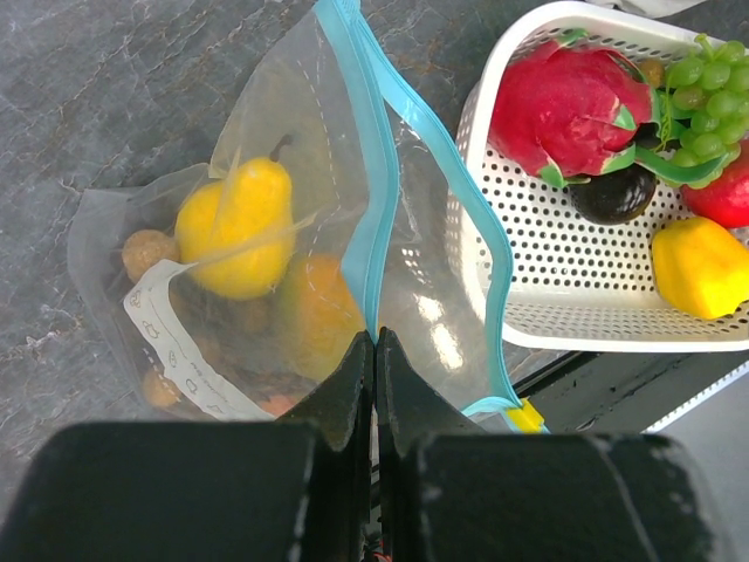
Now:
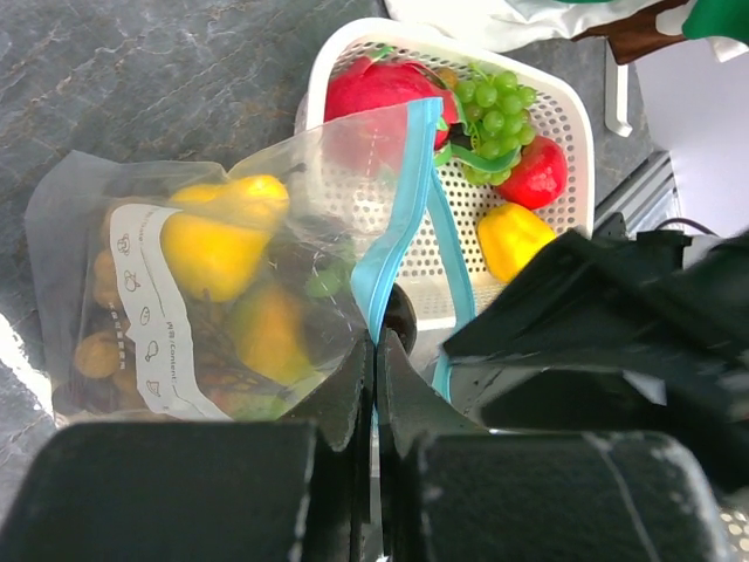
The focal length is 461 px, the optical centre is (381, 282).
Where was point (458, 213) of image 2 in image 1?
[629, 223]
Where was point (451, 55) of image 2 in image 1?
[654, 41]
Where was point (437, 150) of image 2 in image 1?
[616, 151]
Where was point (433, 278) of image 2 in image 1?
[588, 290]
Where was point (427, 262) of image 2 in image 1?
[585, 272]
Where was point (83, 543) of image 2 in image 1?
on the gripper
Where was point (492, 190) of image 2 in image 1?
[678, 200]
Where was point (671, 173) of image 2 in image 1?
out of view
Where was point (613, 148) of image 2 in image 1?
out of view
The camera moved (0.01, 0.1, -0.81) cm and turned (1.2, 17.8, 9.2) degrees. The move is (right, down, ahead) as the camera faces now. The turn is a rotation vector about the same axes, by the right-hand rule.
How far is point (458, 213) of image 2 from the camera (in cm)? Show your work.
Same point in image 1: (629, 223)
Lens distortion: small
Corrected for the turn = (629, 223) rotated by (-1.2, -17.8, -9.2) degrees = (456, 214)
Shift in x = 456 - 458 = -2 px, too small to triangulate
Depth ~ 50.9 cm
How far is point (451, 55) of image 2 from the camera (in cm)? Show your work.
Same point in image 1: (654, 41)
Lens distortion: small
Corrected for the turn = (654, 41) rotated by (-1.2, -17.8, -9.2) degrees = (450, 53)
Shift in y = 53 - 55 = -2 px, too small to triangulate
Depth ~ 38.9 cm
